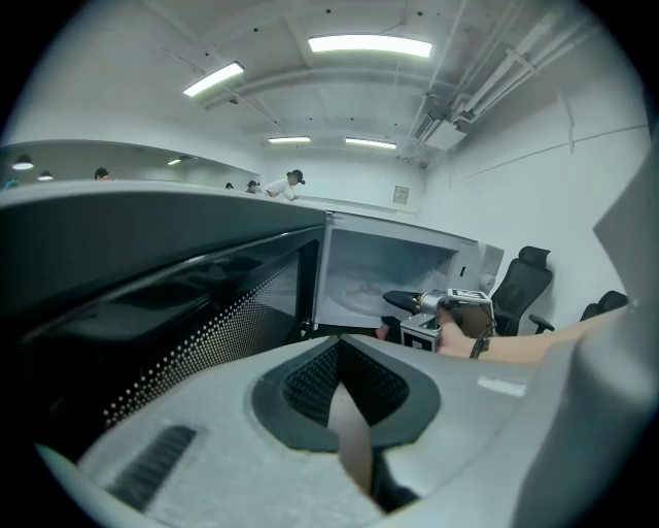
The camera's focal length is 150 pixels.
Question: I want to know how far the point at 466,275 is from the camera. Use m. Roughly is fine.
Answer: 0.30 meters.

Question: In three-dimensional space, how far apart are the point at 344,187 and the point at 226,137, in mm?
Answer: 3773 millimeters.

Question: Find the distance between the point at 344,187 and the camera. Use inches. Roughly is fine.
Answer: 180 inches.

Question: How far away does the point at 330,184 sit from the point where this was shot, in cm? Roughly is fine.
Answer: 459 centimeters.

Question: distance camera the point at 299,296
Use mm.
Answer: 244 millimeters.

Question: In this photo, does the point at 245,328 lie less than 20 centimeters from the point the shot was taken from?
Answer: Yes.

